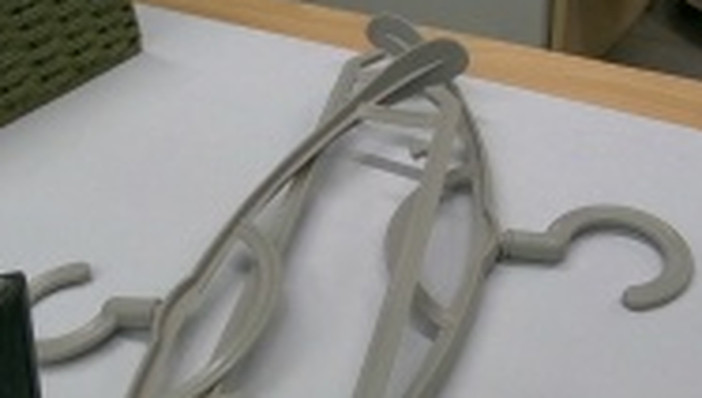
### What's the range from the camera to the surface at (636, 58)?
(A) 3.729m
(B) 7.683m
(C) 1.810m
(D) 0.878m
(C)

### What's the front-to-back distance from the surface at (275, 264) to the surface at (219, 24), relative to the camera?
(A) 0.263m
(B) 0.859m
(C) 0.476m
(A)

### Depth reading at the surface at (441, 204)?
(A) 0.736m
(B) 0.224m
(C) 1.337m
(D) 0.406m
(D)

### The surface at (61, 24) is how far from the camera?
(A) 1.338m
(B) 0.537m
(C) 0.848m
(B)

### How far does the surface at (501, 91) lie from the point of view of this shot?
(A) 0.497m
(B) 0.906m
(A)

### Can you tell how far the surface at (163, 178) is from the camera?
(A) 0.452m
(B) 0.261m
(A)

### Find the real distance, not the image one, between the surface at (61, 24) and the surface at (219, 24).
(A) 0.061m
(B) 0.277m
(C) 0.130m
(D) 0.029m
(C)

